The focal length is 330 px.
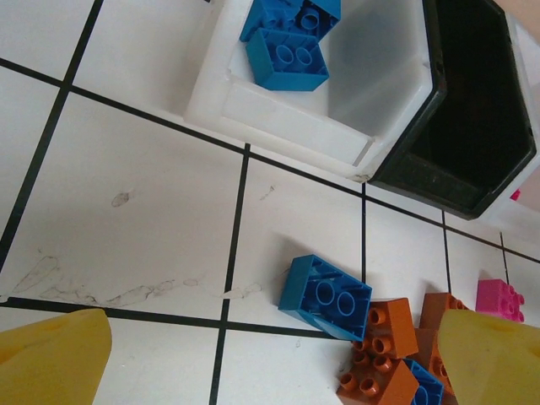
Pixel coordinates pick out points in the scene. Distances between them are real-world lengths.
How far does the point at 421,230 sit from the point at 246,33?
0.204 metres

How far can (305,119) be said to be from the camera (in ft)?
0.589

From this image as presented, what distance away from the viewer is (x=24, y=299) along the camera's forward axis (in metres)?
0.132

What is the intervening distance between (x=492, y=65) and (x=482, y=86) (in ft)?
0.058

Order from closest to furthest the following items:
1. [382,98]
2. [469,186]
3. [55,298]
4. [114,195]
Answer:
[55,298] < [114,195] < [382,98] < [469,186]

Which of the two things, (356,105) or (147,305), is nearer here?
(147,305)

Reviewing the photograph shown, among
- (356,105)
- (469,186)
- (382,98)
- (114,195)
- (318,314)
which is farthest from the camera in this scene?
(469,186)

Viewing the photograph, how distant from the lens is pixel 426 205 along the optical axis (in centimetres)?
28.9

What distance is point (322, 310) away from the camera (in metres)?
0.185

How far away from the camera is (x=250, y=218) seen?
19.6 centimetres

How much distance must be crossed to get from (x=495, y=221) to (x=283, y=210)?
0.642 ft

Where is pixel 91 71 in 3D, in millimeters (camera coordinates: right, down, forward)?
(-90, -68, 169)

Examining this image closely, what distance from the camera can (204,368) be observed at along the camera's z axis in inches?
6.34

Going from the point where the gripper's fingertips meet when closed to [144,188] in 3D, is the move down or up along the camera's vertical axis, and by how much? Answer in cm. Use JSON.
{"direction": "up", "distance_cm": 4.2}

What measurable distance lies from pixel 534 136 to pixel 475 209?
0.221 ft

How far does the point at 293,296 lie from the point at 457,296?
0.597ft

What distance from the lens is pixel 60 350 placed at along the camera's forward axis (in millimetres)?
74

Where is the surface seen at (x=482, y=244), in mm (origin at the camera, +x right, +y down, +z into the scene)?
(208, 39, 322)

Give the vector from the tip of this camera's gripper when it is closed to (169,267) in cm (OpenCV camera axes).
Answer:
(-5.0, -0.3, 7.1)

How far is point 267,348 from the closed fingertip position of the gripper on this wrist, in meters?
0.097

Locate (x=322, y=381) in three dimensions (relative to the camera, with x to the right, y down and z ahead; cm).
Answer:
(3.2, 10.3, 19.3)

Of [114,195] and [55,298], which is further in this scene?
[114,195]

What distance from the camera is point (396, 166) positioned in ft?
0.686

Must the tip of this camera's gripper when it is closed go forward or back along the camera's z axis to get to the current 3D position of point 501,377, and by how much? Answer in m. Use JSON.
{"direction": "back", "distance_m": 0.024}

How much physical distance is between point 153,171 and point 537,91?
0.614m

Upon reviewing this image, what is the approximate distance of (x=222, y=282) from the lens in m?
0.177

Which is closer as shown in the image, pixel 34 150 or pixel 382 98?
pixel 34 150
